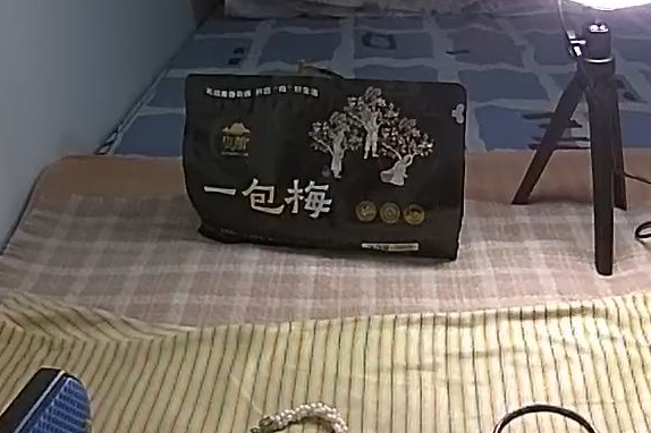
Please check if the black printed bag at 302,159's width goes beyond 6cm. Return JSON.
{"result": true}
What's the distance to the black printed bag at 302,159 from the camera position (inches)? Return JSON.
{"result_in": 22.7}
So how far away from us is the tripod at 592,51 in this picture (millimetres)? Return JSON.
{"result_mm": 551}
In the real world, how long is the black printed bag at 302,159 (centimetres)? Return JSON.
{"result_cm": 23.9}
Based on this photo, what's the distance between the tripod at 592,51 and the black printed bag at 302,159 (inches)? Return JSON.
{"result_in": 10.1}
